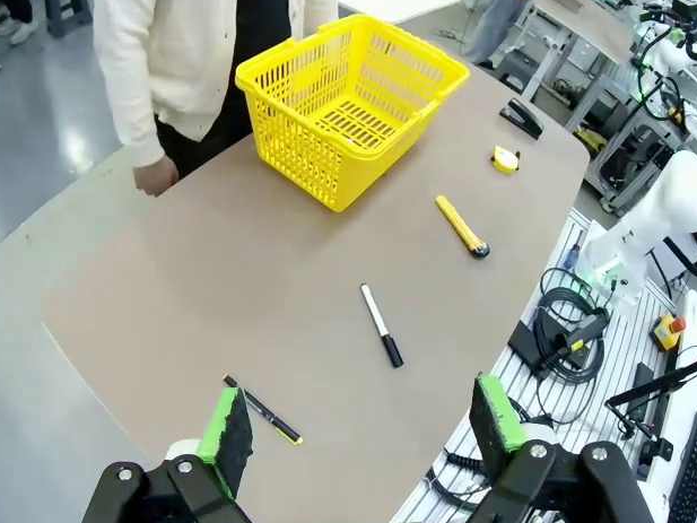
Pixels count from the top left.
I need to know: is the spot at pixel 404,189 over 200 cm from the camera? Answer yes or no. No
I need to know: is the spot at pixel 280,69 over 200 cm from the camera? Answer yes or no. No
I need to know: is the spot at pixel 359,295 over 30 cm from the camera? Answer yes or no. Yes
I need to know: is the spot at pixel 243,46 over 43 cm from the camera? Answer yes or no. Yes
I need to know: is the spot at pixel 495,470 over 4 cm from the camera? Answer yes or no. Yes
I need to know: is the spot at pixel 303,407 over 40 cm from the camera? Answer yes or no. Yes
